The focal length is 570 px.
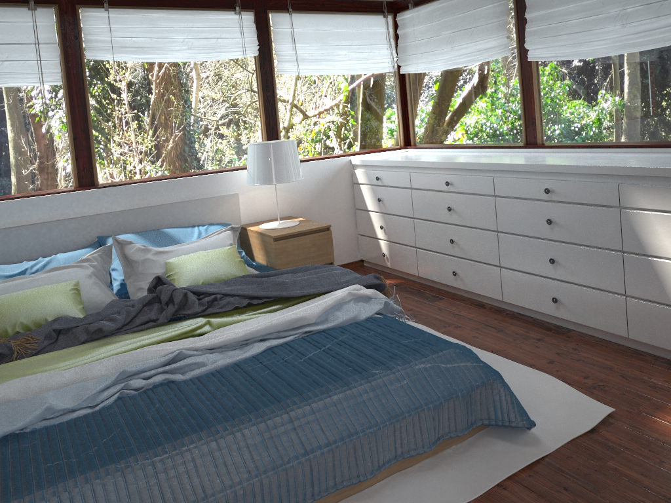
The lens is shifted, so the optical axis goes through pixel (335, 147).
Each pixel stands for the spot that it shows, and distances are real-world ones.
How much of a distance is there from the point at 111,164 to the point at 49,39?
88 centimetres

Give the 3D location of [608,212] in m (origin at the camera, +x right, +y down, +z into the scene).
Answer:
(1.31, 0.31, 2.74)

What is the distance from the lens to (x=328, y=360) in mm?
2178

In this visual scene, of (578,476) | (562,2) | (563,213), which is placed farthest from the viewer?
(562,2)

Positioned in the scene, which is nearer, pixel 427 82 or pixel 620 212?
pixel 620 212

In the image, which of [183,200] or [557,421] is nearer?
[557,421]

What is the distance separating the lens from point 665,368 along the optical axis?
2508mm

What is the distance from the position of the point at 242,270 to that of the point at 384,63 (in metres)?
2.43

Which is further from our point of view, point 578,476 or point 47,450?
point 578,476

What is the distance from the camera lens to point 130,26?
12.7 ft

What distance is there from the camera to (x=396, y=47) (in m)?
5.05

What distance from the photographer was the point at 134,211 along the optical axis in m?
3.75

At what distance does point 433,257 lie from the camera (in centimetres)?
389

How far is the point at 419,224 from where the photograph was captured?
398 centimetres

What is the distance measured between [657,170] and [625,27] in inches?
41.3

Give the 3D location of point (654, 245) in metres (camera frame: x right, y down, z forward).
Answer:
(1.43, 0.44, 2.56)

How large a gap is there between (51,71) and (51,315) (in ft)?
5.33

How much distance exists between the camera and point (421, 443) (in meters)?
1.92

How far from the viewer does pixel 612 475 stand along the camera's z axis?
6.01 ft

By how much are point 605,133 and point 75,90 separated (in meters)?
3.36

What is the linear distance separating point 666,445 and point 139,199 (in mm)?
3132

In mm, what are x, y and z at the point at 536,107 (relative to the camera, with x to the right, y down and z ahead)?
(1369, -272, 3886)

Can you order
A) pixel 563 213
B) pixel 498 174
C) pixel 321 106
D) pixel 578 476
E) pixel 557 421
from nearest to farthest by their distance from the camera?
pixel 578 476 → pixel 557 421 → pixel 563 213 → pixel 498 174 → pixel 321 106
